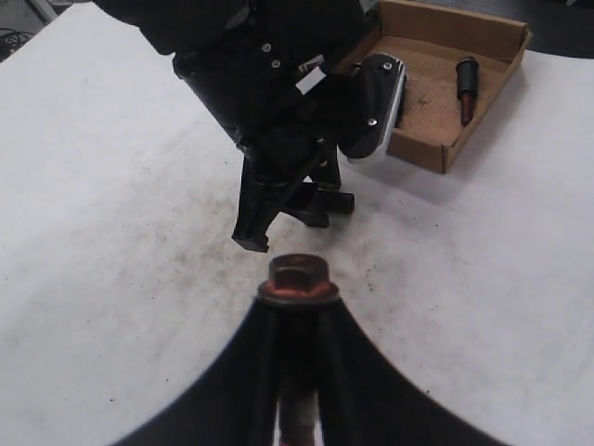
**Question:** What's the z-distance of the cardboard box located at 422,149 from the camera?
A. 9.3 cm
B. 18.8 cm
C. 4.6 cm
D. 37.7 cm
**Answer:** D.

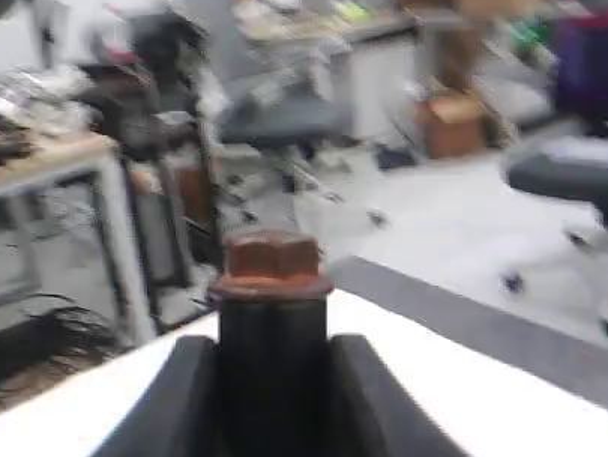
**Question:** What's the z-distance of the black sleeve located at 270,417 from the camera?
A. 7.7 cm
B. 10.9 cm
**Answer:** B.

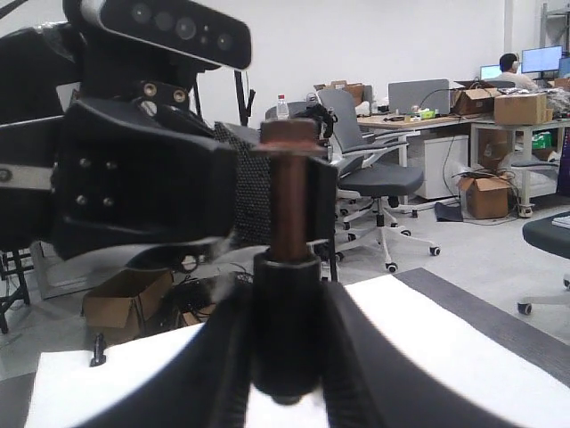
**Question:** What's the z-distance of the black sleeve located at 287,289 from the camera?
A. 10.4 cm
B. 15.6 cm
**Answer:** A.

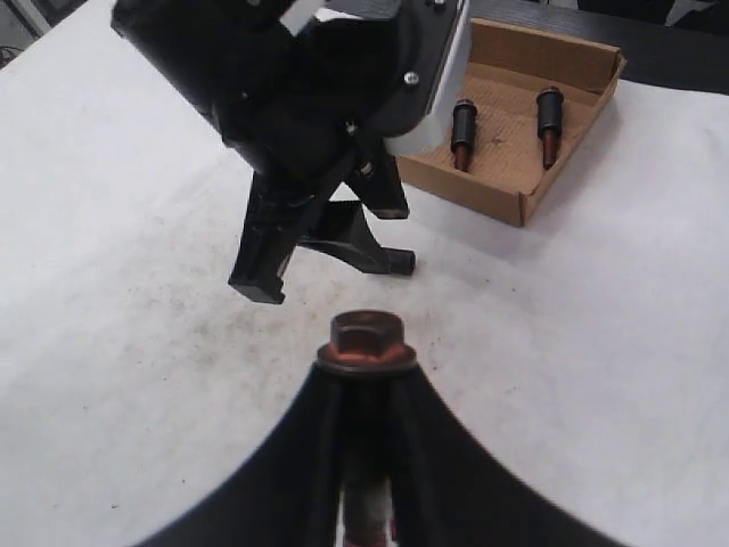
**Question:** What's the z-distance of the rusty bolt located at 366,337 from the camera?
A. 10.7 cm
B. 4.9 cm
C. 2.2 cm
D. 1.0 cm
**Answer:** A.

